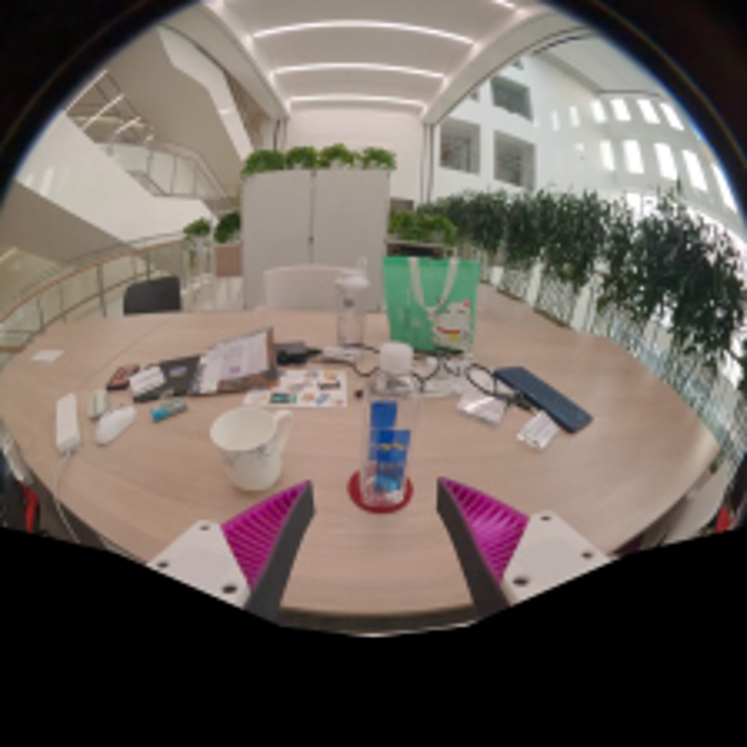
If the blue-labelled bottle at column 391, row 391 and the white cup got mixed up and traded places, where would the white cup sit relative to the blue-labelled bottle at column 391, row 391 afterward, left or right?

Right.

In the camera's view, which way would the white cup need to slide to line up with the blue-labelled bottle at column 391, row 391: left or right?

Right.

